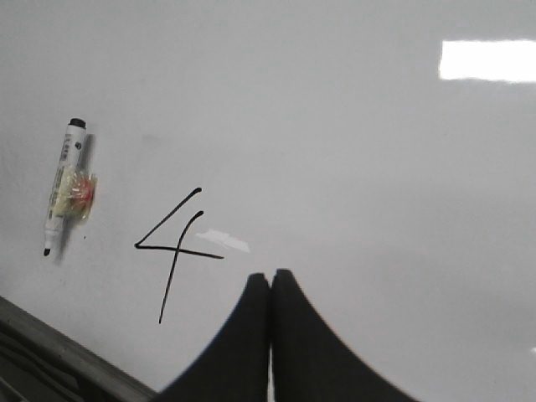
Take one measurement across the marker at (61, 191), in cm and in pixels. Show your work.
True size: about 13.1 cm
Opposite edges: (46, 255), (79, 119)
Size in pixels = sqrt((79 - 46)^2 + (255 - 119)^2) = 140 px
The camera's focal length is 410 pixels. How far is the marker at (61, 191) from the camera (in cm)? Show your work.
Distance from the camera = focal length * true size / size in pixels = 410 * 13.1 / 140 = 38.4 cm
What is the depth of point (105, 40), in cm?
42.1
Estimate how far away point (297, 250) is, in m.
0.29
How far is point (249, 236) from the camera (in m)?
0.31
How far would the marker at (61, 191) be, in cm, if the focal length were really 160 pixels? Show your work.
Distance from the camera = focal length * true size / size in pixels = 160 * 13.1 / 140 = 15.0 cm
